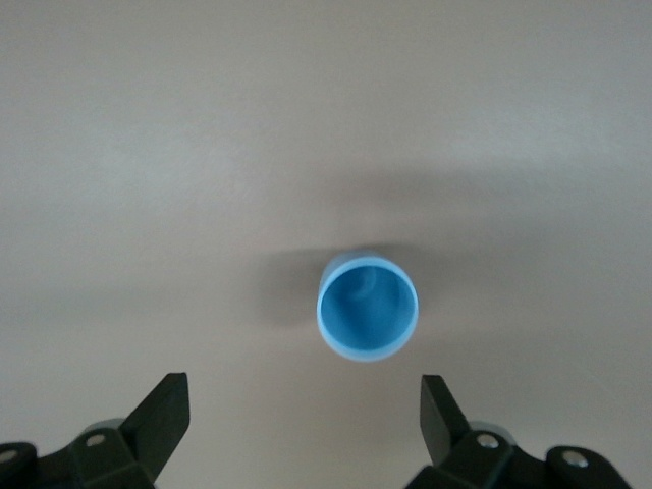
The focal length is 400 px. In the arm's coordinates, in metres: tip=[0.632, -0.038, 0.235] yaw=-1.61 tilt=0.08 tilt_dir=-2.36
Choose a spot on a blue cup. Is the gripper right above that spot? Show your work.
Blue cup: pixel (367, 308)
Where the gripper would land: (304, 278)
Error right in the picture ≈ 0.059 m
Error up in the picture ≈ -0.027 m
Picture right, in the arm's axes = (cos(yaw), sin(yaw)) = (cos(-1.61), sin(-1.61)) = (-0.039, -0.999)
Picture up, in the arm's axes = (-sin(yaw), cos(yaw)) = (0.999, -0.039)
Move = error right × picture right + error up × picture up = 0.059 × (-0.039, -0.999) + (-0.027) × (0.999, -0.039) = (-0.029, -0.058) m
Goal = tip + move = (0.632, -0.038) + (-0.029, -0.058) = (0.603, -0.096) m
Distance to move = √((-0.029)² + (-0.058)²) = 0.065 m
Lined up (within 0.02 m)? 0.065 ≥ 0.02, so no
